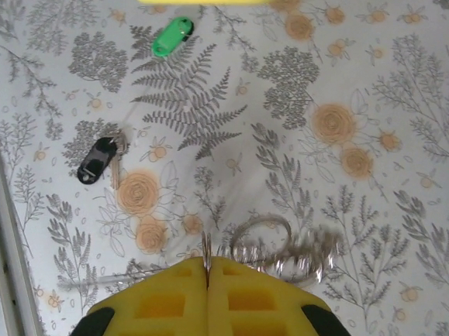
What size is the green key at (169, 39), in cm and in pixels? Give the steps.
Real size ≈ 5.1 cm
Edges: (154, 55), (190, 19)
Size in the image = sqrt((190 - 154)^2 + (55 - 19)^2) = 51 px
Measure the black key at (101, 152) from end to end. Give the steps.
Real size ≈ 5.2 cm
Edges: (81, 182), (113, 137)
Size in the image = sqrt((113 - 81)^2 + (182 - 137)^2) = 55 px
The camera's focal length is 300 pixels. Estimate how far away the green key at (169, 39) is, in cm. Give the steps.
Depth = focal length * real size / size in the image = 300 * 5.1 / 51 = 30.0 cm
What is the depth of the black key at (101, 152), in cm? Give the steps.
Depth = focal length * real size / size in the image = 300 * 5.2 / 55 = 28.4 cm
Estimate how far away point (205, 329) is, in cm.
5.8
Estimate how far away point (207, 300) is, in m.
0.065
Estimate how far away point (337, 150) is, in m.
0.281
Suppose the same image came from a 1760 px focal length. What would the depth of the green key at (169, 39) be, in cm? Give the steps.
Depth = focal length * real size / size in the image = 1760 * 5.1 / 51 = 176.0 cm
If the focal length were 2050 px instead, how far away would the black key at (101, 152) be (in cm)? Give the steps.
Depth = focal length * real size / size in the image = 2050 * 5.2 / 55 = 193.8 cm
